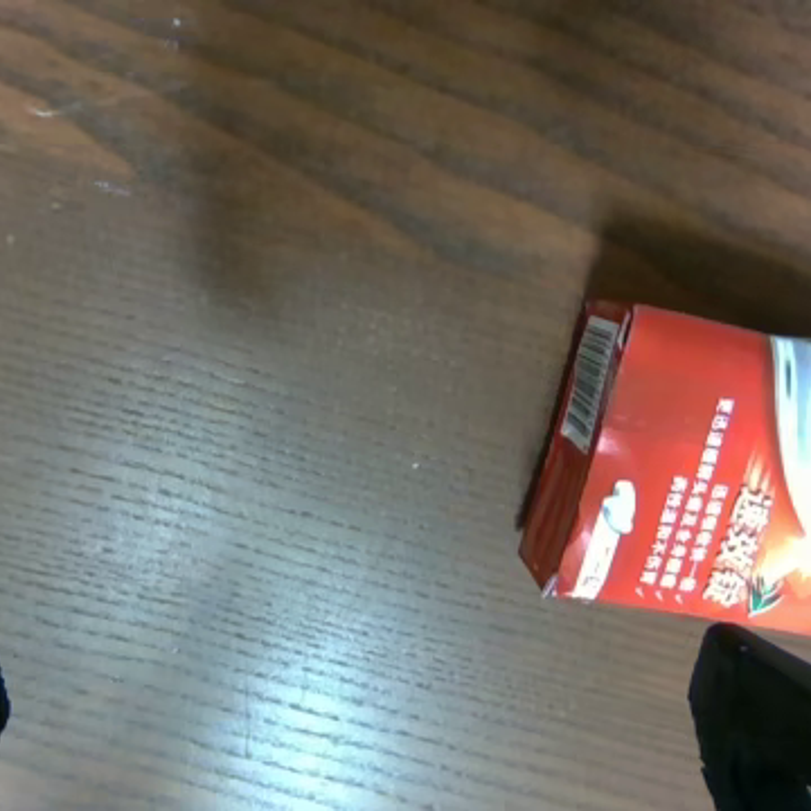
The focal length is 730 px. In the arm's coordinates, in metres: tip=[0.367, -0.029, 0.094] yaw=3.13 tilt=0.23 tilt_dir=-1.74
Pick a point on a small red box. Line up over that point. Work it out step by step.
Small red box: at (753, 451)
Going straight down, the gripper lands at: (312, 445)
Offset right in the image ≈ 0.098 m
Offset up in the image ≈ 0.009 m
Image right, in the arm's axes = (cos(yaw), sin(yaw)) = (cos(3.13), sin(3.13)) = (-1.000, 0.012)
Image up, in the arm's axes = (-sin(yaw), cos(yaw)) = (-0.012, -1.000)
Move = offset right · image right + offset up · image up = 0.098 · (-1.000, 0.012) + 0.009 · (-0.012, -1.000) = (-0.098, -0.008) m
New position = tip + move = (0.367, -0.029) + (-0.098, -0.008) = (0.269, -0.037) m
Distance to move = √((-0.098)² + (-0.008)²) = 0.098 m
Lined up to begin with (within 0.02 m)? 0.098 ≥ 0.02, so no
